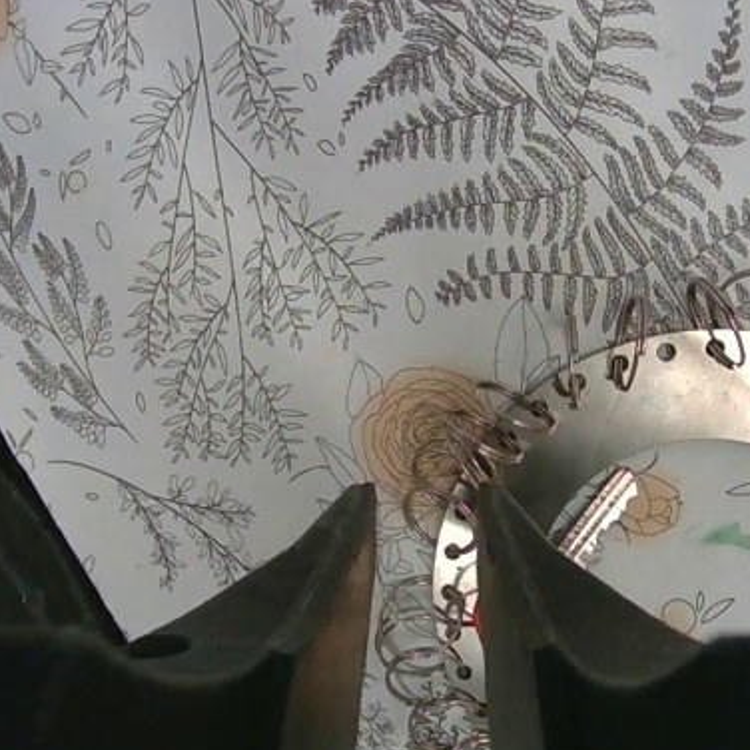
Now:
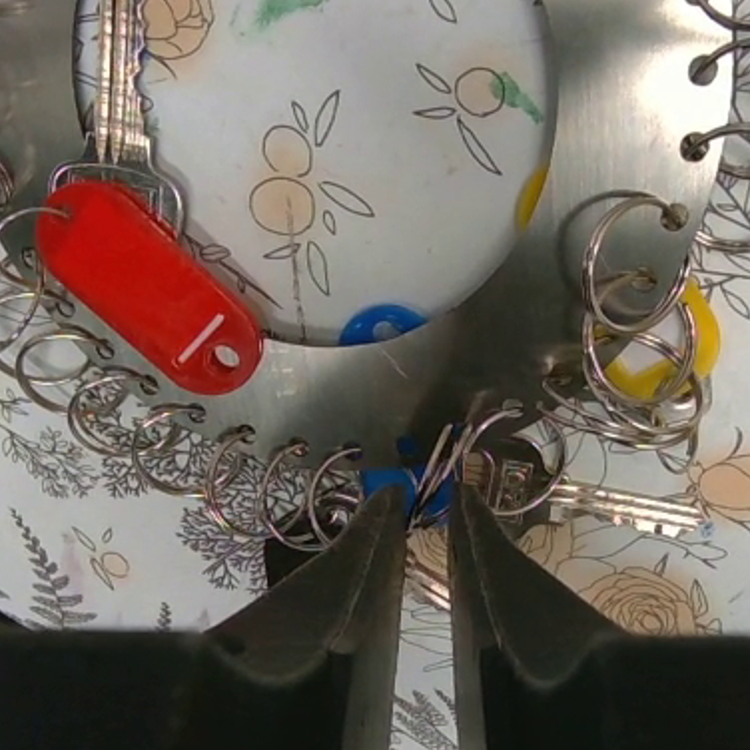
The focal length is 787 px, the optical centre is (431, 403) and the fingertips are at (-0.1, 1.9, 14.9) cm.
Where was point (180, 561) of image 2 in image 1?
out of view
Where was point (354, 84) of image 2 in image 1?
[746, 601]
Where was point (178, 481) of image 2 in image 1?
out of view
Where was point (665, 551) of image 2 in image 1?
out of view
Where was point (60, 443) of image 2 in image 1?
[380, 717]
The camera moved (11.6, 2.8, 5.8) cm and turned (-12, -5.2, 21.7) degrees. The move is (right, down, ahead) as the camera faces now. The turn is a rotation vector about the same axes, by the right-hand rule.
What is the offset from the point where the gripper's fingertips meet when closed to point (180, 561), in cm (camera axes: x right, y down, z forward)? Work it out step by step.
Match in image 1: out of view, so can't triangulate
Depth by eye ≈ 18.8 cm
Right of the camera = (x − centre x) × depth / focal length = (180 − 431) × 18.8 / 787 = -6.0 cm
Down from the camera = (y − centre y) × depth / focal length = (561 − 403) × 18.8 / 787 = 3.8 cm
Offset = (right, down, depth) − fingertips = (-6.0, 3.8, 18.8) − (-0.1, 1.9, 14.9) = (-5.9, 1.9, 3.9) cm
Would closing now pinch that exact spot? no
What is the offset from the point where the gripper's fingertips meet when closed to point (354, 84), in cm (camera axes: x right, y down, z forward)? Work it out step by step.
Match in image 1: (746, 601)
Lens distortion: small
Without the rotation = (746, 601) rotated by (12, 5.2, -21.7) degrees = (848, 294)
Disparity in x = 848 − 354 = 494 px
Pixels from centre = 848 − 431 = 417 px
Depth = (focal length × move right − pixels from centre × move ahead) / disparity = (787 × 11.6 − 417 × 5.8) / 494 = (9129.2 − 2418.6) / 494 = 6710.6 / 494 = 13.6 cm
Right of the camera = (x − centre x) × depth / focal length = (354 − 431) × 13.6 / 787 = -1.3 cm
Down from the camera = (y − centre y) × depth / focal length = (84 − 403) × 13.6 / 787 = -5.5 cm
Offset = (right, down, depth) − fingertips = (-1.3, -5.5, 13.6) − (-0.1, 1.9, 14.9) = (-1.2, -7.4, -1.3) cm
Would closing now pinch that exact spot? no
